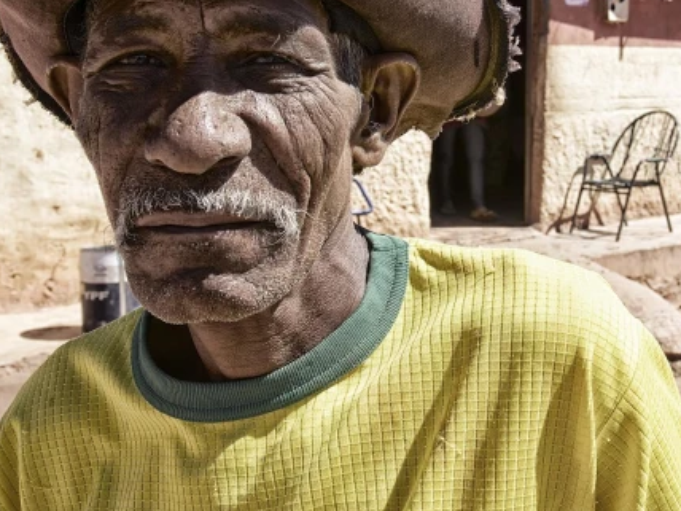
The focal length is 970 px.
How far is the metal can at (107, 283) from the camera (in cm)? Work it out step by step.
Edge pixels: (99, 246), (103, 326)
Physical span: about 37.1 cm
Span in the image = sqrt((103 - 99)^2 + (326 - 246)^2) = 80 px
Distance = focal length * physical span / span in the image = 970 * 37.1 / 80 = 449.8 cm
